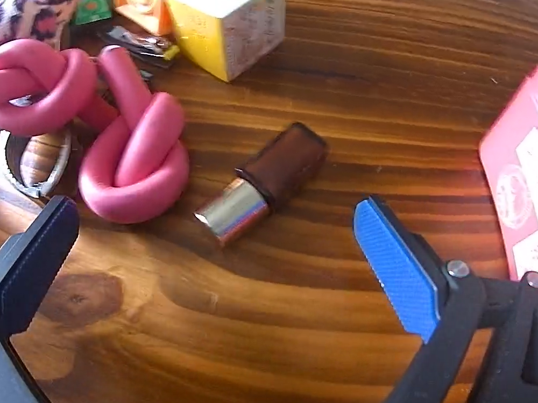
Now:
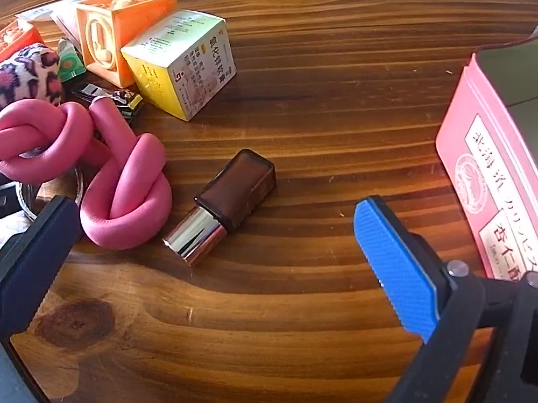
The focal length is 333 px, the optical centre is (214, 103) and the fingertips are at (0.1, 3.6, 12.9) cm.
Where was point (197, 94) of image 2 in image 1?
[243, 54]
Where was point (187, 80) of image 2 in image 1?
[236, 37]
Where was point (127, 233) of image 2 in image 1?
[135, 205]
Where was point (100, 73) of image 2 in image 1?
[132, 17]
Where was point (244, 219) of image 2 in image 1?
[288, 200]
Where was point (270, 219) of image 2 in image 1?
[313, 203]
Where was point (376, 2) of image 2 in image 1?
out of view
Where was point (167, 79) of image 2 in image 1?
[217, 31]
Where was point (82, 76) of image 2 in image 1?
[105, 20]
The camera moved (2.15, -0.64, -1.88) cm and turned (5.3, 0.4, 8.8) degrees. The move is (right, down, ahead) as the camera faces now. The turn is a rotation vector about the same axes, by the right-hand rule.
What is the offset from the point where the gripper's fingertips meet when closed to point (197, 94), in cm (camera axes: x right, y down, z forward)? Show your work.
Match in image 1: (243, 54)
Lens distortion: small
Without the rotation = (243, 54) rotated by (-5.3, -0.4, -8.8) degrees = (235, 81)
Shift in x = 235 - 197 = 38 px
Pixels from centre = 235 - 214 = 21 px
Depth = (focal length * move right - pixels from centre * move ahead) / shift = (333 * 2.15 - 21 * (-1.88)) / 38 = (715.95 - (-39.48)) / 38 = 755.43 / 38 = 19.9 cm
Right of the camera = (x - centre x) * depth / focal length = (197 - 214) * 19.9 / 333 = -1.0 cm
Down from the camera = (y - centre y) * depth / focal length = (94 - 103) * 19.9 / 333 = -0.5 cm
From the fingertips = (right, down, depth) - fingertips = (-1.0, -0.5, 19.9) - (0.1, 3.6, 12.9) = (-1.1, -4.1, 7.0) cm
Between the fingers? no
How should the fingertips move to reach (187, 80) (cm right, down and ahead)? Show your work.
Match in image 1: (236, 37)
Lens distortion: small
Without the rotation = (236, 37) rotated by (-5.3, -0.4, -8.8) degrees = (226, 66)
Shift in x = 226 - 187 = 39 px
Pixels from centre = 226 - 214 = 12 px
Depth = (focal length * move right - pixels from centre * move ahead) / shift = (333 * 2.15 - 12 * (-1.88)) / 39 = (715.95 - (-22.56)) / 39 = 738.51 / 39 = 18.9 cm
Right of the camera = (x - centre x) * depth / focal length = (187 - 214) * 18.9 / 333 = -1.5 cm
Down from the camera = (y - centre y) * depth / focal length = (80 - 103) * 18.9 / 333 = -1.3 cm
From the fingertips = (right, down, depth) - fingertips = (-1.5, -1.3, 18.9) - (0.1, 3.6, 12.9) = (-1.6, -4.9, 6.0) cm
Between the fingers? no
